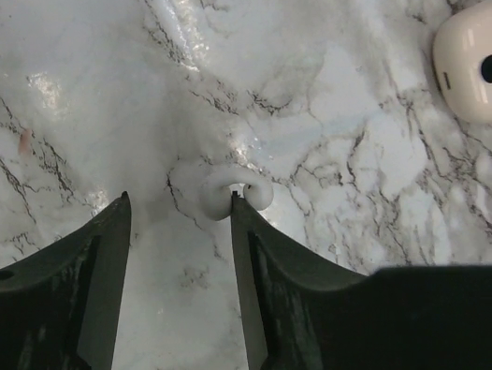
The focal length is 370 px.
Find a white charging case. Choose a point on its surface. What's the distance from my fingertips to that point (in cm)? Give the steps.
Where the fingertips would meet: at (180, 207), depth ≈ 14.9 cm
White charging case: at (464, 38), depth ≈ 15.8 cm
Ahead = object depth - fingertip depth = 15.8 - 14.9 = 0.9 cm
Right of the fingertips ≈ 12.3 cm
Down from the fingertips ≈ -7.2 cm
Distance = √(ahead² + right² + down²) = √(0.9² + 12.3² + (-7.2)²) = 14.3 cm
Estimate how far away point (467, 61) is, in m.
0.159
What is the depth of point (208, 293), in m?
0.190
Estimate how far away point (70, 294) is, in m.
0.079
